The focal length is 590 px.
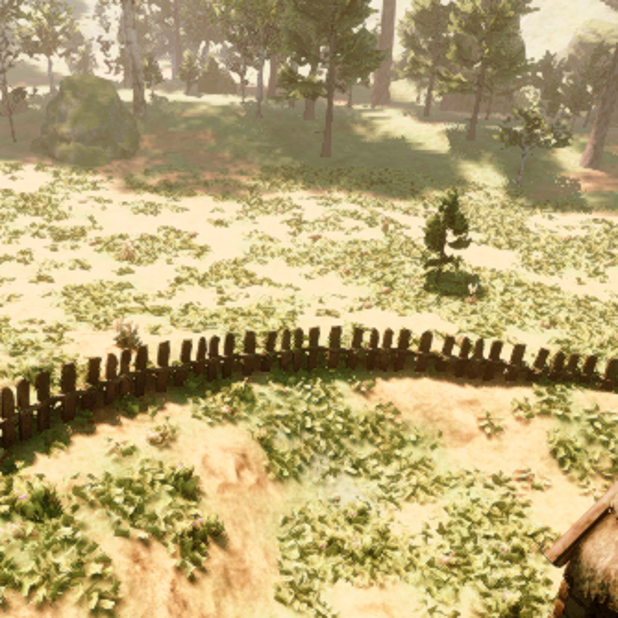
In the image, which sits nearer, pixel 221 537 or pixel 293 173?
pixel 221 537

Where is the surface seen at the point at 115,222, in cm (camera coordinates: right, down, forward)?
(-921, -406, 2771)

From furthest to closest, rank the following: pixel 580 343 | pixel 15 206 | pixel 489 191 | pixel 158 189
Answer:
1. pixel 489 191
2. pixel 158 189
3. pixel 15 206
4. pixel 580 343

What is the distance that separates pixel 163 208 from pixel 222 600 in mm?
23757

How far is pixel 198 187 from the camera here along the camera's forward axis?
35.0 meters

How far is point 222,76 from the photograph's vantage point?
57.6 m

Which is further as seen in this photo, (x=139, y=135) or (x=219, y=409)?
(x=139, y=135)

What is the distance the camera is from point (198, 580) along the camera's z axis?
10266 mm

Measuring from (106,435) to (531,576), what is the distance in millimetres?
9051

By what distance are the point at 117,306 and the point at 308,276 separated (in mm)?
7481

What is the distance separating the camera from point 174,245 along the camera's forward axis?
83.6 ft

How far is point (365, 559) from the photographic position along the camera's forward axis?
11.9 metres

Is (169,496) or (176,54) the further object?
(176,54)

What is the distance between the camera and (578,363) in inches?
702

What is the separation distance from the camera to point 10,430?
10.7 meters

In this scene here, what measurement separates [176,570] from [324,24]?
119 ft

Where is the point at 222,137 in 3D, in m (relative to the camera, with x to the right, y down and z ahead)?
(-6.17, -12.04, 41.88)

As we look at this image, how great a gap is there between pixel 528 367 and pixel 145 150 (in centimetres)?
3149

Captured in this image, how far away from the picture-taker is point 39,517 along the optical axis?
9.61 metres

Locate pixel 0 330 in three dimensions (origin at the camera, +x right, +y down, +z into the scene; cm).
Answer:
(-821, 57, 1529)

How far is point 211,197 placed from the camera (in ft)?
109

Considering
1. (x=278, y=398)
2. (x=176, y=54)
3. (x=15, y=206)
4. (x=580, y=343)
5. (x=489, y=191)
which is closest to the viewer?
(x=278, y=398)

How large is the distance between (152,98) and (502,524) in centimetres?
4512
